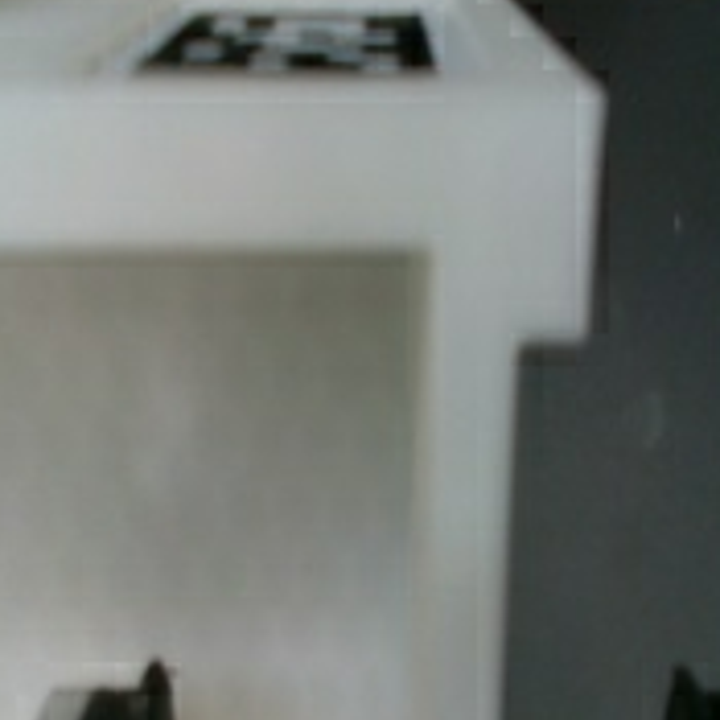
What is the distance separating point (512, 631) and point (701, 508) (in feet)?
0.15

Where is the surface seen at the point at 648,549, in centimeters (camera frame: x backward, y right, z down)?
(-14.6, 6.6, 2.4)

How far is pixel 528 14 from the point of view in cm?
11.7

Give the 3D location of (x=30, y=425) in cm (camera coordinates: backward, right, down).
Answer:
(-8.1, -4.0, 0.5)

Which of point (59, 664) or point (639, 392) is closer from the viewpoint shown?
point (59, 664)

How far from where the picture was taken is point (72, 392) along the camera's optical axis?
0.263ft

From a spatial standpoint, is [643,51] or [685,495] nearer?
[643,51]

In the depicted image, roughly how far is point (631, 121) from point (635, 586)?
6.2 cm

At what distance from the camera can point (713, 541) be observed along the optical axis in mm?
145

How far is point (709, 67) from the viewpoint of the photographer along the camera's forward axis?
11.9cm

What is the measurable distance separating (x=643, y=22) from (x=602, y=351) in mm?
37

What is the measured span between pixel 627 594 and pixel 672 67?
0.07 m

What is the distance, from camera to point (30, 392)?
0.08m

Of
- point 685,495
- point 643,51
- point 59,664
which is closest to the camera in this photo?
point 59,664

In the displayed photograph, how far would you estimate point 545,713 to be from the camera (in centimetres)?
15.8

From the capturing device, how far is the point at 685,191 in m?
0.12

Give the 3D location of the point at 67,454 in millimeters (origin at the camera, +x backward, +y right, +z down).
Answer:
(-82, -36, 7)

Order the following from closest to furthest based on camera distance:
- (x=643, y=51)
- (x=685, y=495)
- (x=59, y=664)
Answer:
(x=59, y=664) < (x=643, y=51) < (x=685, y=495)

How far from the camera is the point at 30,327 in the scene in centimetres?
7.8

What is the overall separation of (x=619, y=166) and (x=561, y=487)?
0.136 ft

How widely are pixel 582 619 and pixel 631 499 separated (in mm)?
21

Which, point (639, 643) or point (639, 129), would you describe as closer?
point (639, 129)

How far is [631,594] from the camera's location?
14.9 centimetres
